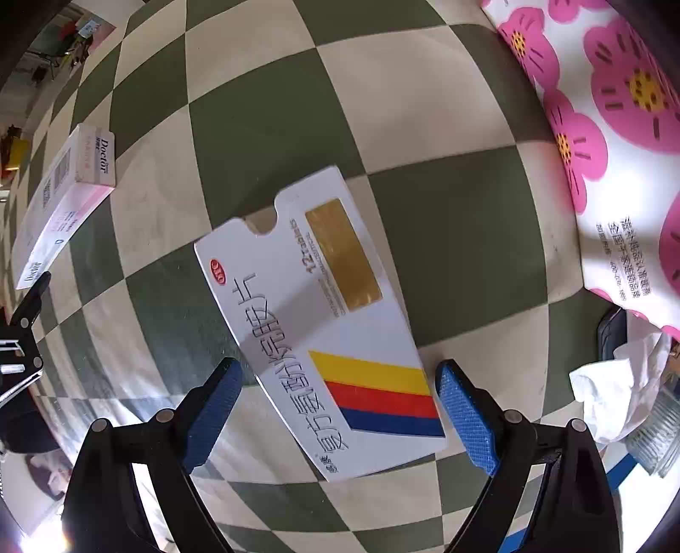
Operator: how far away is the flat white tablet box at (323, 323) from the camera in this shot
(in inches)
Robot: 4.1
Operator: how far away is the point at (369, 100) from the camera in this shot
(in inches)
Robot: 3.9
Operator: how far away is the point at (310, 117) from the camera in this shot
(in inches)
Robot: 4.1
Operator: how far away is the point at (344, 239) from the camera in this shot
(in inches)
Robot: 3.9
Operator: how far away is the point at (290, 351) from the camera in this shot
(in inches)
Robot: 4.2
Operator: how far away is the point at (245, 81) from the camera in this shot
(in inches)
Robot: 3.9
